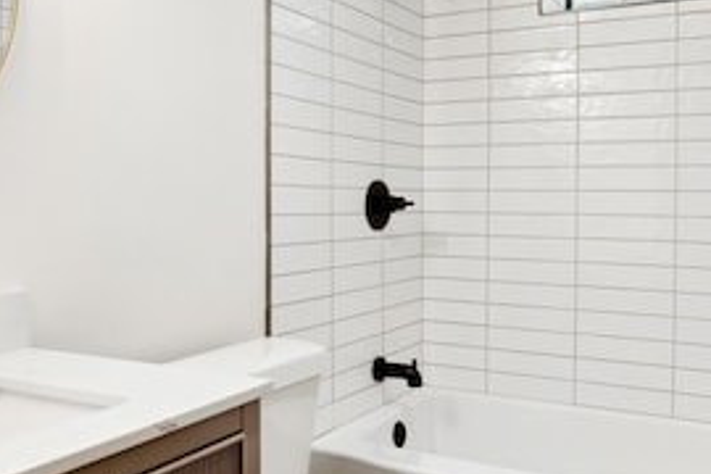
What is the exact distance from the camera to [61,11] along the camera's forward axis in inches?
63.4

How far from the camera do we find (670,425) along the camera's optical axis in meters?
2.67

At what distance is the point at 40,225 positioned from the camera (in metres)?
1.58

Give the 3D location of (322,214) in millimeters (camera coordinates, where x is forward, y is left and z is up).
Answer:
(2494, 104, 75)

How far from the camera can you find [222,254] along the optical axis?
2.08 meters

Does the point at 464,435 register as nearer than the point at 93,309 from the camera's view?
No

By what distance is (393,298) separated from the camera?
9.61 ft

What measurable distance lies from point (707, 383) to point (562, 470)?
1.96 feet

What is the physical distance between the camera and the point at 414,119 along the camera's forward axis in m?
3.07

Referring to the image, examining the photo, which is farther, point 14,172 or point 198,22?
point 198,22

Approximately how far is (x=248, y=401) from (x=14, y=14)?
2.90 feet

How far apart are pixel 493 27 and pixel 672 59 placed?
679 mm

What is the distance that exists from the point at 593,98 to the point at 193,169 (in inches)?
60.8

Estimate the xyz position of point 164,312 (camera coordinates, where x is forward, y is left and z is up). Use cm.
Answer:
(189, 46, -18)

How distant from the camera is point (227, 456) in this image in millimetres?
1174

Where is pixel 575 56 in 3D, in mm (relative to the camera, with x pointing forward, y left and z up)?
(2816, -807, 664)

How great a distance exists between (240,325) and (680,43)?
1764 millimetres

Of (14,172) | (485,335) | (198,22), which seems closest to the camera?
(14,172)

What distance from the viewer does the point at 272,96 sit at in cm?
225

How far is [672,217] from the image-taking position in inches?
105

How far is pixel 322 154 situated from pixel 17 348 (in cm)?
122

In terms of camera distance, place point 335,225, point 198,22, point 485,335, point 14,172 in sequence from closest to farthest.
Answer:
point 14,172 < point 198,22 < point 335,225 < point 485,335

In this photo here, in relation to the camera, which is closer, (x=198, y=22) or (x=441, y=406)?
(x=198, y=22)
